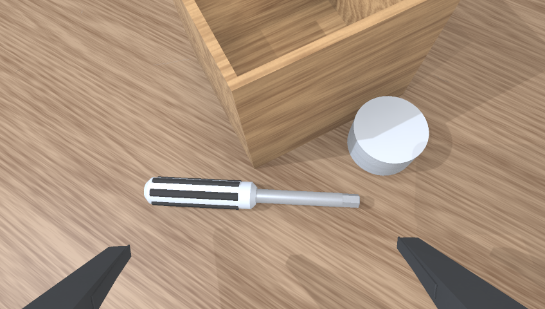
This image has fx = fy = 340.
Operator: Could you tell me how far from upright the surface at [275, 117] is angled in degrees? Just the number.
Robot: 0
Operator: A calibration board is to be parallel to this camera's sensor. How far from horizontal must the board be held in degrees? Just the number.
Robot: 21
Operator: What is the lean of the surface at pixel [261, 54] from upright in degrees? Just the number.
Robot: 90
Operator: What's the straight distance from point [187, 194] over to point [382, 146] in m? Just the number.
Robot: 0.116
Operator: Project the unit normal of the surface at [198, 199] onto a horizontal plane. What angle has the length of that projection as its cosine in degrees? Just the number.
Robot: 38
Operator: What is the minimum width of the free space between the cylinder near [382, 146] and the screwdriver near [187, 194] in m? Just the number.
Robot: 0.019
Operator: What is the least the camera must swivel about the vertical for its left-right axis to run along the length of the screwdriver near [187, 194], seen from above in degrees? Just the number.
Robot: 4
